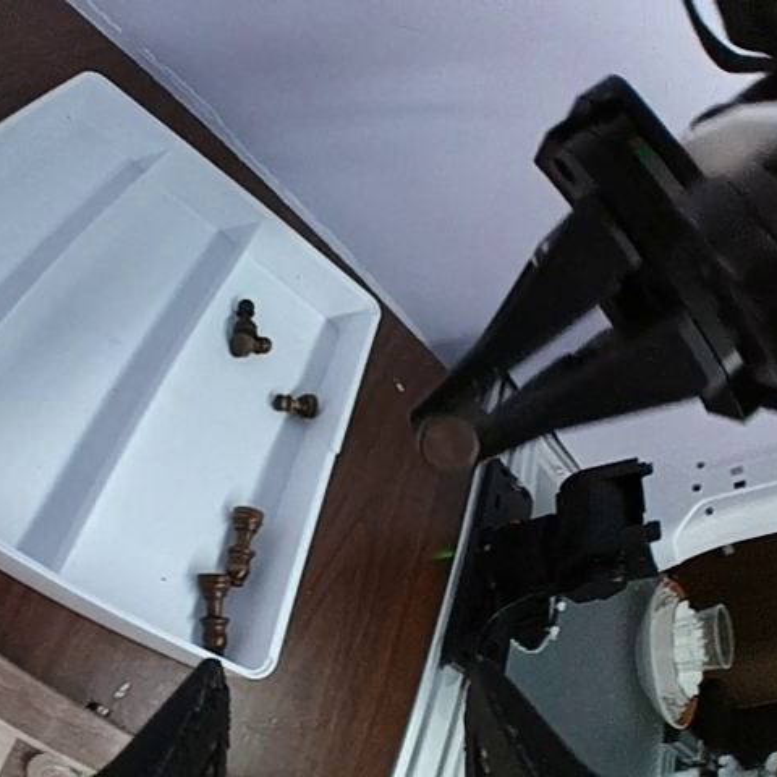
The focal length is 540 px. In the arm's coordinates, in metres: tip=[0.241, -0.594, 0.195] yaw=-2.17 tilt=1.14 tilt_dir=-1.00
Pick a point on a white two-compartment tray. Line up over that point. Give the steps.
White two-compartment tray: pixel (25, 371)
Spot straight below the gripper: (91, 678)
Gap right in the picture ≈ -0.068 m
Gap up in the picture ≈ 0.134 m
Picture right, in the arm's axes = (cos(yaw), sin(yaw)) = (cos(-2.17), sin(-2.17)) = (-0.564, -0.826)
Picture up, in the arm's axes = (-sin(yaw), cos(yaw)) = (0.826, -0.564)
Move = gap right · picture right + gap up · picture up = -0.068 · (-0.564, -0.826) + 0.134 · (0.826, -0.564) = (0.149, -0.019) m
Target = tip + move = (0.241, -0.594) + (0.149, -0.019) = (0.390, -0.613) m
Length of the move = √(0.149² + (-0.019)²) = 0.150 m
Lined up to begin with (within 0.02 m)? 0.150 ≥ 0.02, so no
